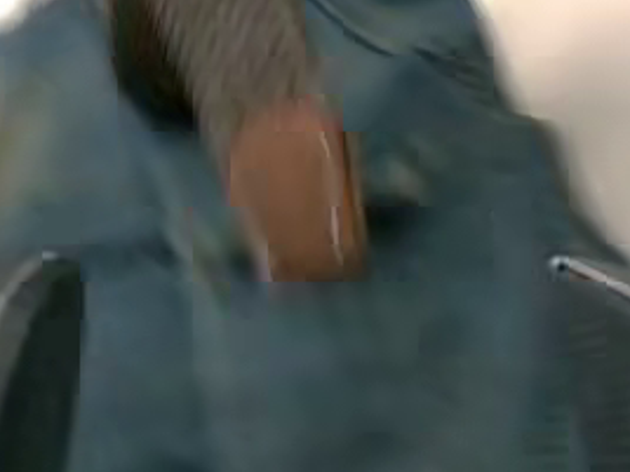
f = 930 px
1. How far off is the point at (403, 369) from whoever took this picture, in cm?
It's about 23.0 cm away.
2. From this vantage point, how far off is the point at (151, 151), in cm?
The depth is 30.9 cm.
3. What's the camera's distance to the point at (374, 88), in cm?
The camera is 30.5 cm from the point at (374, 88).
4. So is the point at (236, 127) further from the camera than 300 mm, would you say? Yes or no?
no
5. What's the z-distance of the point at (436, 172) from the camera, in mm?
It's about 274 mm away.
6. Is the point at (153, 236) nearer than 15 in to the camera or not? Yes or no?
yes
